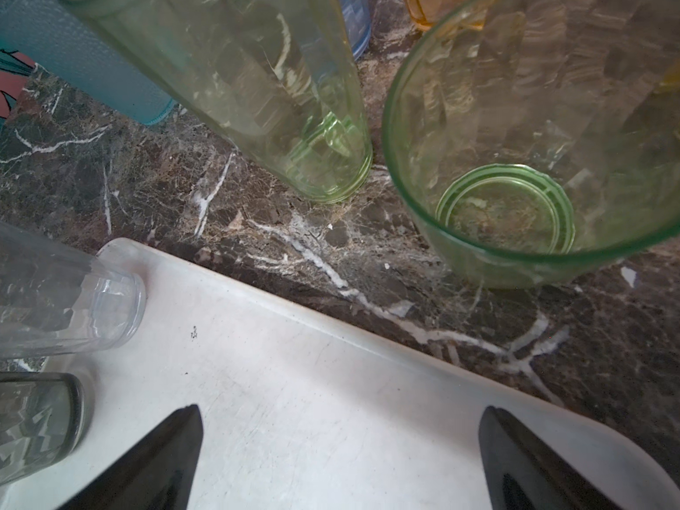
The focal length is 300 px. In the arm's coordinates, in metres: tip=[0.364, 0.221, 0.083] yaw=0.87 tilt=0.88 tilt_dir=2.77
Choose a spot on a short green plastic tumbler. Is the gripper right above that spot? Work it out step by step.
Short green plastic tumbler: pixel (574, 114)
Spot straight below the gripper: (385, 404)
Error right in the picture ≈ 0.091 m
Error up in the picture ≈ 0.103 m
Picture right, in the arm's axes = (cos(yaw), sin(yaw)) = (cos(0.87), sin(0.87)) = (0.645, 0.764)
Picture up, in the arm's axes = (-sin(yaw), cos(yaw)) = (-0.764, 0.645)
Move = error right × picture right + error up × picture up = 0.091 × (0.645, 0.764) + 0.103 × (-0.764, 0.645) = (-0.020, 0.136) m
Goal = tip + move = (0.364, 0.221) + (-0.020, 0.136) = (0.344, 0.357) m
Distance to move = √((-0.020)² + 0.136²) = 0.137 m
Lined up (within 0.02 m)? 0.137 ≥ 0.02, so no
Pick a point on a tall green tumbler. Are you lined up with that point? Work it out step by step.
Tall green tumbler: pixel (246, 50)
Spot straight below the gripper: (385, 404)
Error right in the picture ≈ -0.013 m
Error up in the picture ≈ 0.103 m
Picture right, in the arm's axes = (cos(yaw), sin(yaw)) = (cos(0.87), sin(0.87)) = (0.645, 0.764)
Picture up, in the arm's axes = (-sin(yaw), cos(yaw)) = (-0.764, 0.645)
Move = error right × picture right + error up × picture up = -0.013 × (0.645, 0.764) + 0.103 × (-0.764, 0.645) = (-0.087, 0.057) m
Goal = tip + move = (0.364, 0.221) + (-0.087, 0.057) = (0.277, 0.278) m
Distance to move = √((-0.087)² + 0.057²) = 0.104 m
Lined up (within 0.02 m)? 0.104 ≥ 0.02, so no
